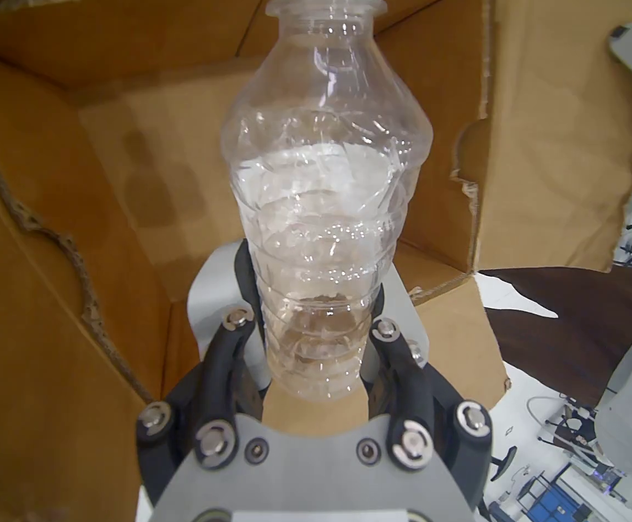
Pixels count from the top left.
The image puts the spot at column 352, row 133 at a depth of 0.071 m.
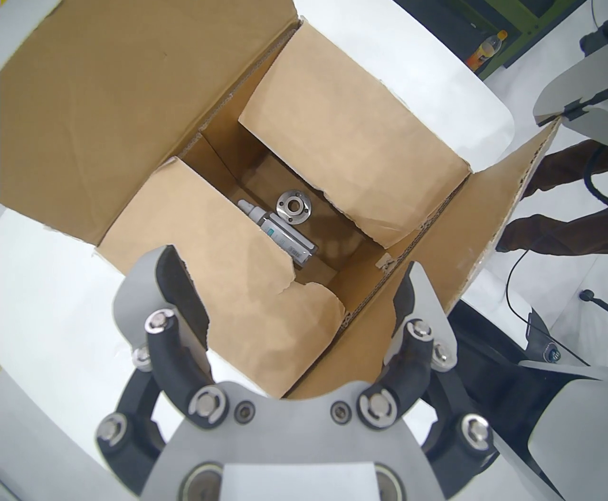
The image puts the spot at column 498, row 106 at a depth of 0.390 m.
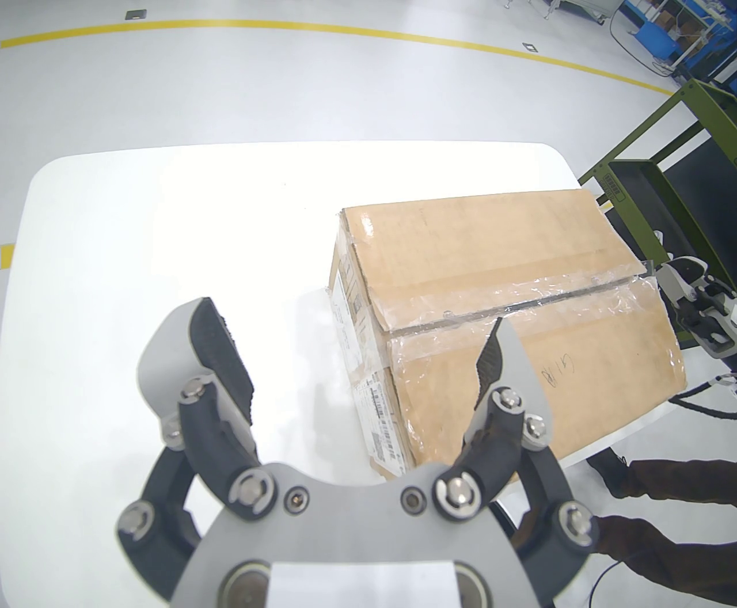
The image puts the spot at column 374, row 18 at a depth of 1.772 m.
